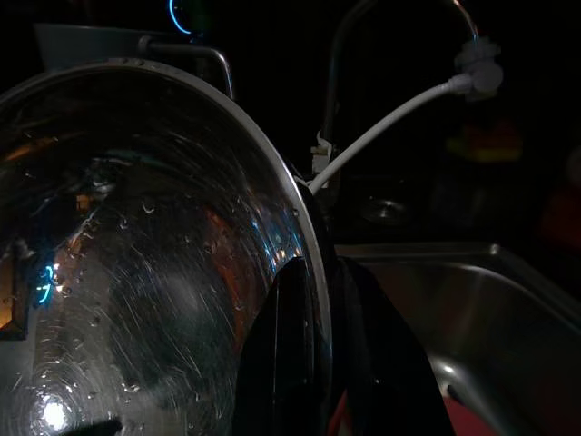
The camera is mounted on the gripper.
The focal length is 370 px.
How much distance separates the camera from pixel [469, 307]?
Approx. 0.486 meters.
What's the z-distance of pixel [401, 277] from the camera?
Approx. 0.491 meters.
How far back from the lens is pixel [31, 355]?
Approx. 0.145 meters.
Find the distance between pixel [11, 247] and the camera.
Approx. 0.148 meters.
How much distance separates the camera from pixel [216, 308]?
Approx. 0.129 meters.
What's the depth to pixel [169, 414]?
Approx. 0.126 meters.
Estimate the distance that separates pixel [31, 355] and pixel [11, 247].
Approx. 0.044 meters.
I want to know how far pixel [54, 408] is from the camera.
Approx. 0.139 meters.
